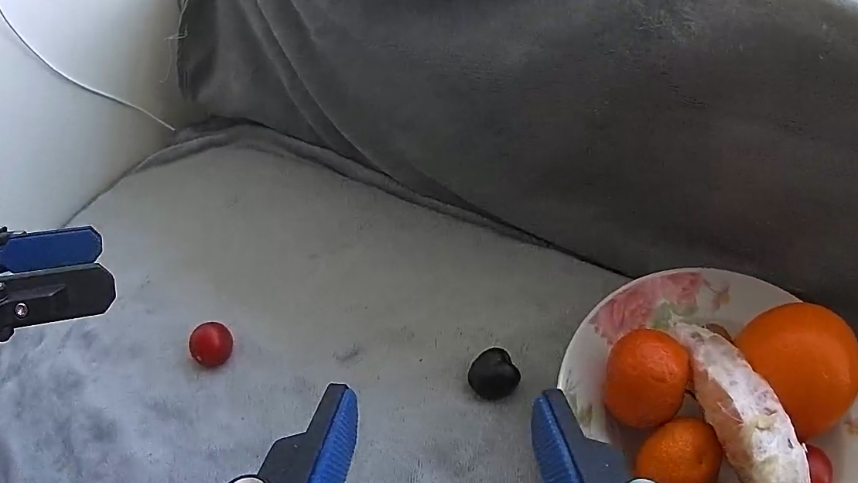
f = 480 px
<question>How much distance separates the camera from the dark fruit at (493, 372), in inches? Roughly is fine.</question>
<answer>About 8 inches from the camera.</answer>
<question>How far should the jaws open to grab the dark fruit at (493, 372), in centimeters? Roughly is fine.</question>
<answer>2 centimeters</answer>
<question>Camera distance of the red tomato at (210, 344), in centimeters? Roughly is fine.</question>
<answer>I'd estimate 23 centimeters.</answer>
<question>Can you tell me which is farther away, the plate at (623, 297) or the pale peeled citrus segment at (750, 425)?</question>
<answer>The plate is deeper.</answer>
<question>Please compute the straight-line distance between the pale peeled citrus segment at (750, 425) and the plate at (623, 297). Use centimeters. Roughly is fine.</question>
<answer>About 10 centimeters apart.</answer>
